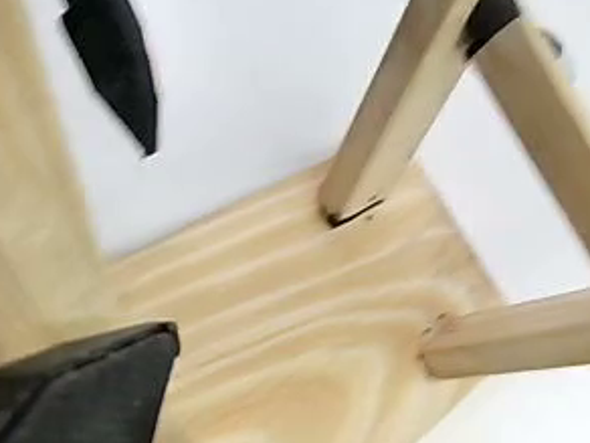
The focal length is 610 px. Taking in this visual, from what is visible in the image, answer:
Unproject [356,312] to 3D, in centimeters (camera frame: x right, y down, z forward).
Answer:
(2.7, 4.1, 27.0)

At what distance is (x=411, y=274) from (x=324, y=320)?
5.0 cm

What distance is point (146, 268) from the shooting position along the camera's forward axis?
10.02 inches

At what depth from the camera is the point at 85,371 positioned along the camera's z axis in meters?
0.078

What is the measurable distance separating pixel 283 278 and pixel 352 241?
38mm

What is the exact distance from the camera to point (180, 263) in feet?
0.845

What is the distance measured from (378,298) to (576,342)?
0.095 metres

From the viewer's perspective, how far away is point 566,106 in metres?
0.186

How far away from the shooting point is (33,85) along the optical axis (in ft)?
0.397

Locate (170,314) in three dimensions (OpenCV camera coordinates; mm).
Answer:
(-47, 37, 249)

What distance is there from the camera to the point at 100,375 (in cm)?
8.1

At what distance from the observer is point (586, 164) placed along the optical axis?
0.186 metres

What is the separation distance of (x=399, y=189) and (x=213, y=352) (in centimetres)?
11.9

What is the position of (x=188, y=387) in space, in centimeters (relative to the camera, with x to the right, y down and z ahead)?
(-3.9, 6.4, 24.1)

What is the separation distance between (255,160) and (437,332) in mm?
121

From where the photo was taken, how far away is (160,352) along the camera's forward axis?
9.9 centimetres

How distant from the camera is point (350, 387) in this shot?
25.8cm
